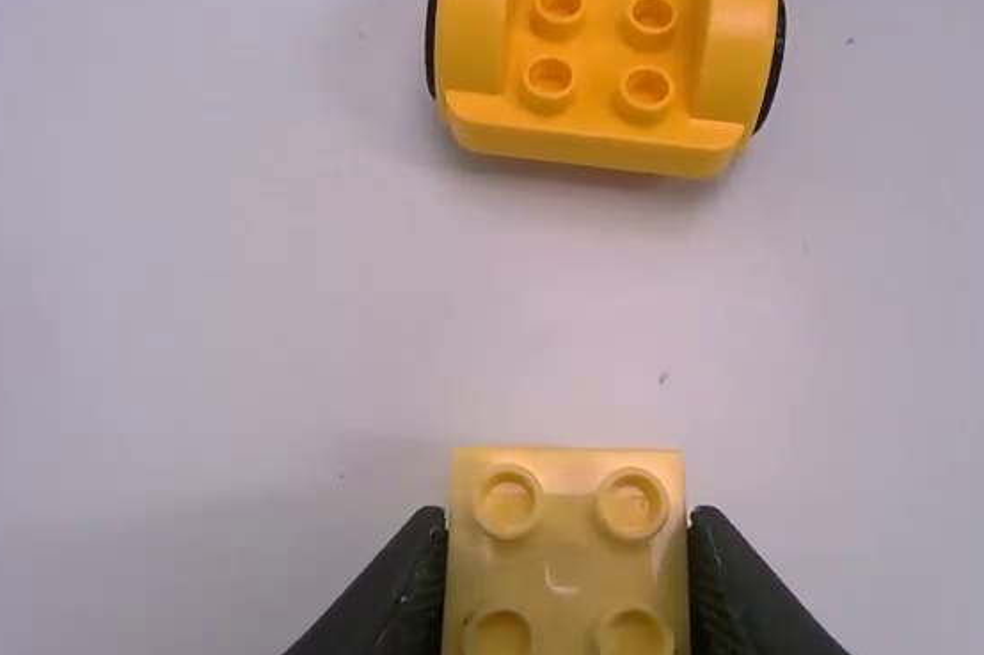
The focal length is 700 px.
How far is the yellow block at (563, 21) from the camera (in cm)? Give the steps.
Actual size ≈ 5.6 cm
Edge pixels: (436, 21), (777, 21)
Size in pixels = 777 - 436 = 341 px
Distance from the camera = focal length × actual size / size in pixels = 700 × 5.6 / 341 = 11.5 cm
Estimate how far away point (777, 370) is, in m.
0.12
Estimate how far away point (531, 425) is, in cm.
11.7
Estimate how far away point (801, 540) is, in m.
0.11
